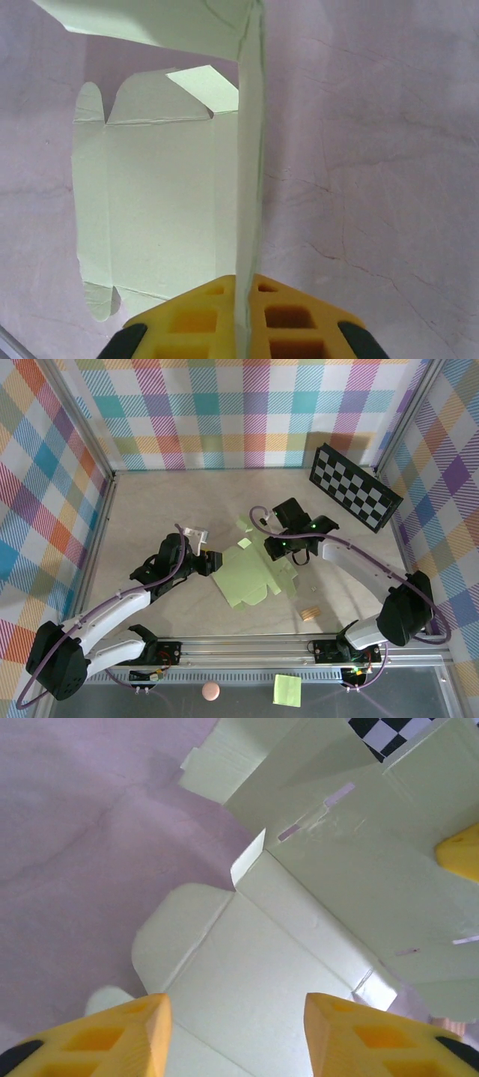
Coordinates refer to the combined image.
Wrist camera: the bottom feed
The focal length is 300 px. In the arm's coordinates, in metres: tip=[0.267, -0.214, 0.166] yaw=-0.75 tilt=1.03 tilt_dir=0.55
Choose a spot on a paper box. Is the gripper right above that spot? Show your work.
Paper box: pixel (299, 942)
Where the gripper would land: (151, 1041)
Gap right in the picture ≈ 0.098 m
Gap up in the picture ≈ 0.071 m
Picture right, in the arm's axes = (cos(yaw), sin(yaw)) = (cos(-0.75), sin(-0.75)) = (0.732, -0.682)
Picture up, in the arm's axes = (-sin(yaw), cos(yaw)) = (0.682, 0.732)
Move = gap right × picture right + gap up × picture up = 0.098 × (0.732, -0.682) + 0.071 × (0.682, 0.732) = (0.120, -0.015) m
Target = tip + move = (0.267, -0.214) + (0.120, -0.015) = (0.387, -0.229) m
Distance to move = √(0.120² + (-0.015)²) = 0.121 m
Lined up (within 0.02 m)? 0.121 ≥ 0.02, so no
